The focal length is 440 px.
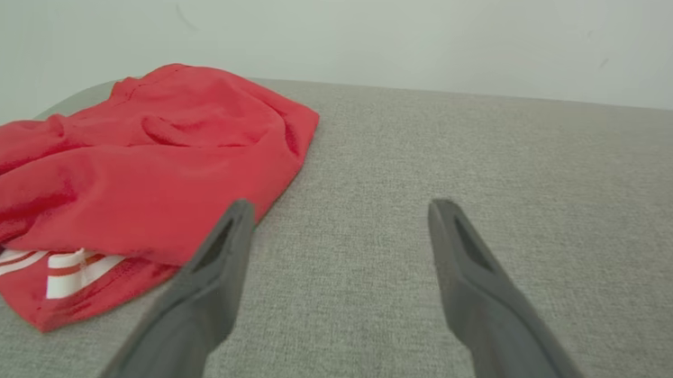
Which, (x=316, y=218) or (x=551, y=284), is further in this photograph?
(x=316, y=218)

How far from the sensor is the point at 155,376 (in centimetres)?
6.5

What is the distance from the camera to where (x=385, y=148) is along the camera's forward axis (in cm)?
30.4

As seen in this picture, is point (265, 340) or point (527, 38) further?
point (527, 38)

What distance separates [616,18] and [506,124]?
1.038 feet

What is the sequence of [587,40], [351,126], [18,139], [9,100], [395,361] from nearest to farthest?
[395,361]
[18,139]
[351,126]
[587,40]
[9,100]

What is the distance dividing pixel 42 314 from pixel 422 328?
0.158 meters

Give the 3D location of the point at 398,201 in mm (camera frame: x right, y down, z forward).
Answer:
(35, 7, 255)

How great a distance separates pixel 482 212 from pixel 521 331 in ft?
0.616

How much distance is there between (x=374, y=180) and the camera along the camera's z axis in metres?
0.271

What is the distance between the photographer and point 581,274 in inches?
8.45

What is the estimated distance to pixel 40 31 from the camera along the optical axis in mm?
587

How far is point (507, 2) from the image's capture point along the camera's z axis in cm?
52.4

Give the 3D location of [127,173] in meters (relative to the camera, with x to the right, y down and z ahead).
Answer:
(-0.100, -0.008, 0.209)

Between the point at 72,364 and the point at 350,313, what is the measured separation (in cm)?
11.5

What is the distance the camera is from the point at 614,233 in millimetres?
238

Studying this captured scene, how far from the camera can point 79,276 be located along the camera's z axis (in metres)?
0.185

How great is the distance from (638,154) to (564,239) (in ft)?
0.440

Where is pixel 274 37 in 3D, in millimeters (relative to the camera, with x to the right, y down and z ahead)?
(-83, -200, 567)

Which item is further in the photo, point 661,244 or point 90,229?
point 661,244

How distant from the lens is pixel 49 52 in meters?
0.603

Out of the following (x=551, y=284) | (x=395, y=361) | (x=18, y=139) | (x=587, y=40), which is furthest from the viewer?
(x=587, y=40)

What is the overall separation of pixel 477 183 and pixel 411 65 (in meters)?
0.342
